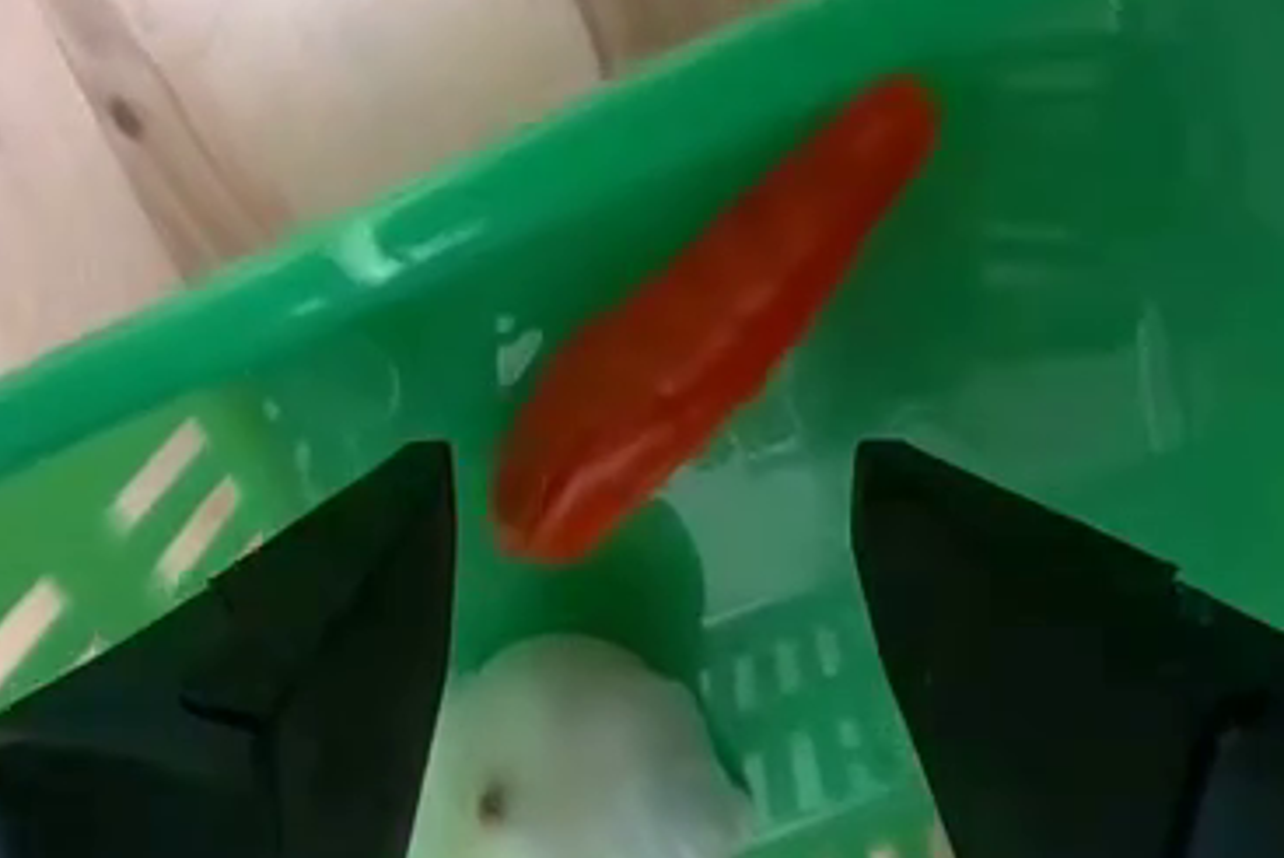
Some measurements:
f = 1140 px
- required jaw opening for the red pepper-like stick at (662,362): 1.4 centimetres
- the red pepper-like stick at (662,362) actual length: 5.7 centimetres
- the red pepper-like stick at (662,362) to the basket at (1247,302) straight line: 6.1 centimetres
